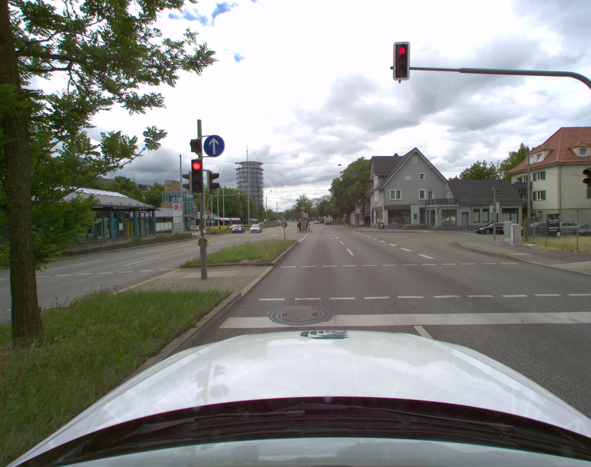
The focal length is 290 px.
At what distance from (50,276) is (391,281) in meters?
11.2

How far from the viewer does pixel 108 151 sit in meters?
4.37

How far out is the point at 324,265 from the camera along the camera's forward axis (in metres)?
10.0

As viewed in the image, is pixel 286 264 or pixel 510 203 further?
pixel 510 203

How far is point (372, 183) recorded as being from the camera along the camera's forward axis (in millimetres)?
58017

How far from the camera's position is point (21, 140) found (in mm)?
3138

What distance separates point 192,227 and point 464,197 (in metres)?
54.9

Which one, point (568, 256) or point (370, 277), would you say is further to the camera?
point (568, 256)

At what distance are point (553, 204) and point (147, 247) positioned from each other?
50.0 meters

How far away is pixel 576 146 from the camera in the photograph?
119 feet

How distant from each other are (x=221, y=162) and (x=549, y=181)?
48555 millimetres

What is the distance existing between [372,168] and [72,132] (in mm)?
48854

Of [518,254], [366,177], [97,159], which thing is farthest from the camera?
[366,177]

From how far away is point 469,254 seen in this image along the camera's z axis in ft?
40.0

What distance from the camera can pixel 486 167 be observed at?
45899mm

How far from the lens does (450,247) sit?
15.4 meters

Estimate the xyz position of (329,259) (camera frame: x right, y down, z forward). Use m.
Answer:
(1.42, 1.01, 11.55)

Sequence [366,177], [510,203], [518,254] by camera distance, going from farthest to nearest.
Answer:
[366,177], [510,203], [518,254]

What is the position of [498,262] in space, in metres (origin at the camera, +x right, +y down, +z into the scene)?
(7.25, 1.03, 9.77)

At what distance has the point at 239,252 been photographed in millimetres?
12332

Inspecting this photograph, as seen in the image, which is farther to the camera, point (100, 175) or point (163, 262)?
point (163, 262)

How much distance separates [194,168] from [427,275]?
6840 mm

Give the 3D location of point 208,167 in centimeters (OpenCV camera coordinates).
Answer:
(-228, -174, 791)
